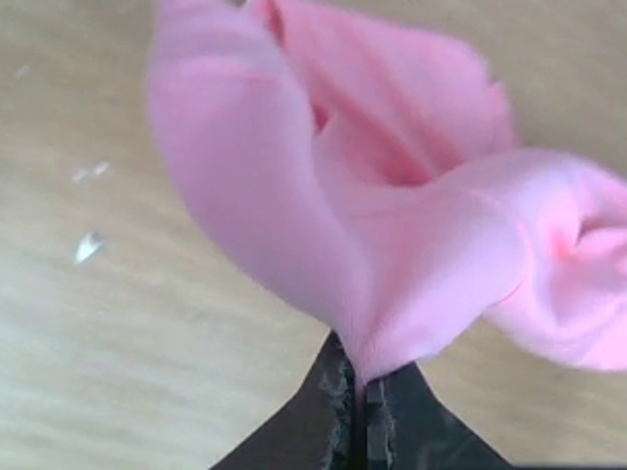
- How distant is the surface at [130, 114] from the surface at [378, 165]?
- 16 cm.
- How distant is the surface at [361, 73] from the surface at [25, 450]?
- 29 cm.
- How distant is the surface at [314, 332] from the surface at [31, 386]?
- 17 cm.
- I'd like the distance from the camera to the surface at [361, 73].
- 51 cm.
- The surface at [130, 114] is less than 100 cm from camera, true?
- Yes.
